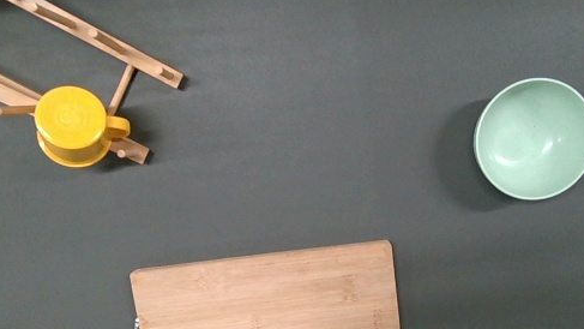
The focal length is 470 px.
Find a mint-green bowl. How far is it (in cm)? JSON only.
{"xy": [536, 131], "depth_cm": 55.5}
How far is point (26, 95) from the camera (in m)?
0.54
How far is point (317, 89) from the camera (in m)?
0.56
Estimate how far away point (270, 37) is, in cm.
55.5
